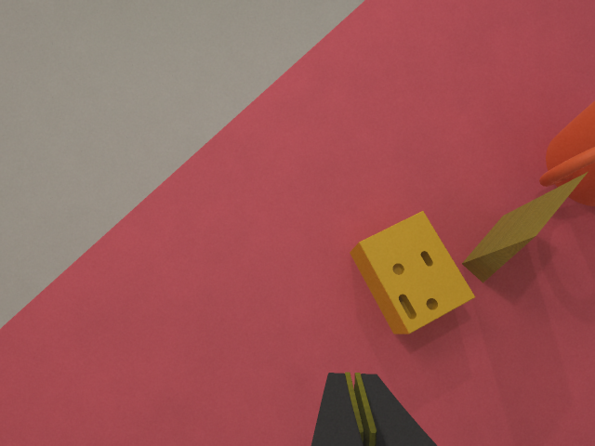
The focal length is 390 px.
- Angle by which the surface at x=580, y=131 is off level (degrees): 86°
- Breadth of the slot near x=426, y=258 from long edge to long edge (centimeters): 0.6 cm
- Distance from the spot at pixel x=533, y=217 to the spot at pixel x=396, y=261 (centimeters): 9.5 cm
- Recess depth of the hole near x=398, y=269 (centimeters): 0.6 cm
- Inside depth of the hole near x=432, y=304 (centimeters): 0.9 cm
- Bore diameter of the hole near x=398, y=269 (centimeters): 0.8 cm
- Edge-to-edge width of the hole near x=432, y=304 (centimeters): 0.8 cm
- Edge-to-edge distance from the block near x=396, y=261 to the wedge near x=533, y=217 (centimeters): 2.4 cm
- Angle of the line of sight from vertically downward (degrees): 16°
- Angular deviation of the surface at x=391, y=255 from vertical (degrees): 90°
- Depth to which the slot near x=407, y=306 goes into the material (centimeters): 1.2 cm
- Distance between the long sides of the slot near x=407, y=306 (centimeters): 0.6 cm
